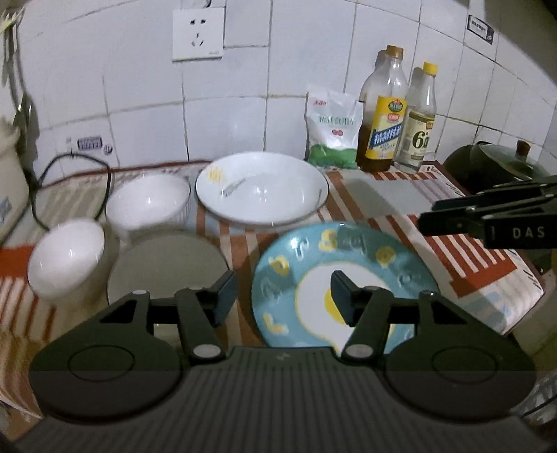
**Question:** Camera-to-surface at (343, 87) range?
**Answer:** About 44.8 cm

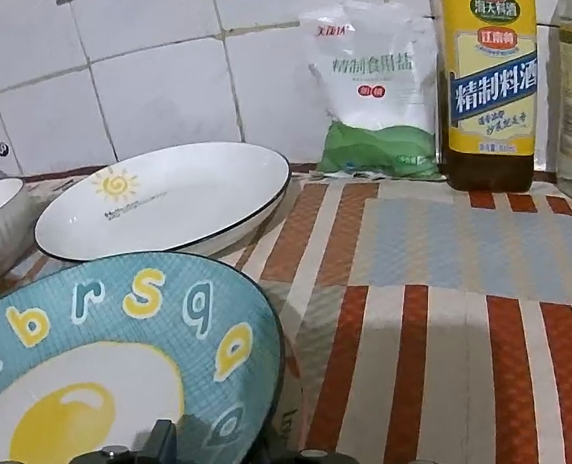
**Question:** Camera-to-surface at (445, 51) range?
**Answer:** About 33.9 cm

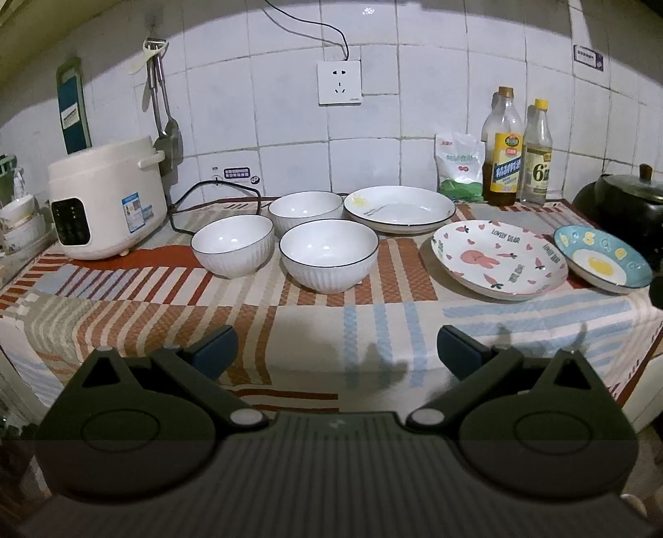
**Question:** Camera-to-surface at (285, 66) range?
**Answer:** About 53.5 cm

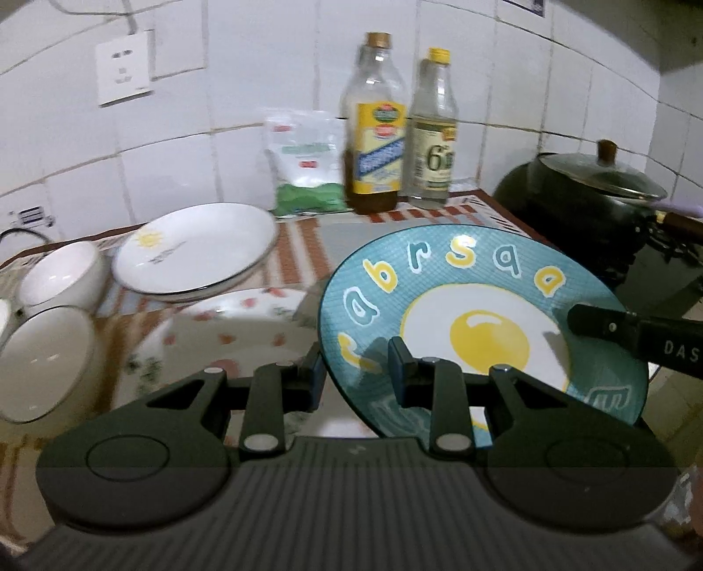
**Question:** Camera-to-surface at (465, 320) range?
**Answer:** About 19.6 cm

